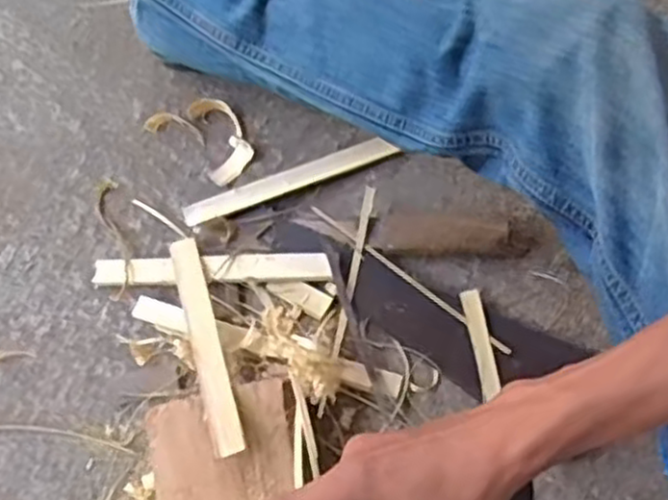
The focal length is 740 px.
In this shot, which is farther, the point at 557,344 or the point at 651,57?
the point at 557,344

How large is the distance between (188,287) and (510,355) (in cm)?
29.5

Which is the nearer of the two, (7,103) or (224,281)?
(224,281)

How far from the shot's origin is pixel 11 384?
685 millimetres

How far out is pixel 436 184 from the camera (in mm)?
721

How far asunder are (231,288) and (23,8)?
406mm

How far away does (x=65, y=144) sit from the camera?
0.768m

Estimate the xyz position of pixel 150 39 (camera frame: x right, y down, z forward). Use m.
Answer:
(-0.176, -0.202, 0.737)

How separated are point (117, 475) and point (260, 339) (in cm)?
16.7

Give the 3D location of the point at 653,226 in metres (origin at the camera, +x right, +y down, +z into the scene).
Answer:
(0.202, -0.015, 0.458)

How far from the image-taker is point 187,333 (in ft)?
2.192

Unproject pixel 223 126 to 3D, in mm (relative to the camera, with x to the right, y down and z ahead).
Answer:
(-109, -123, 757)

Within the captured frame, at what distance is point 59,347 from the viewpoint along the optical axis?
69.5 cm

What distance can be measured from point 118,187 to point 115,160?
3.1 centimetres

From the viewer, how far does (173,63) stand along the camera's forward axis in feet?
2.482

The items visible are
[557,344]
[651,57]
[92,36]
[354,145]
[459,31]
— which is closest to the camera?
[651,57]

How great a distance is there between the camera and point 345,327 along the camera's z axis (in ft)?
2.180

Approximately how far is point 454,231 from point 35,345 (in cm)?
39.7

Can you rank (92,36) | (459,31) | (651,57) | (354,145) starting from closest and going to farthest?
(651,57) → (459,31) → (354,145) → (92,36)

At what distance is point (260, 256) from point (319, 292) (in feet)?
0.214

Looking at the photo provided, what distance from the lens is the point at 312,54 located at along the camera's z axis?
0.639 m

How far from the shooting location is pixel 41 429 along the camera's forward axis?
26.23 inches
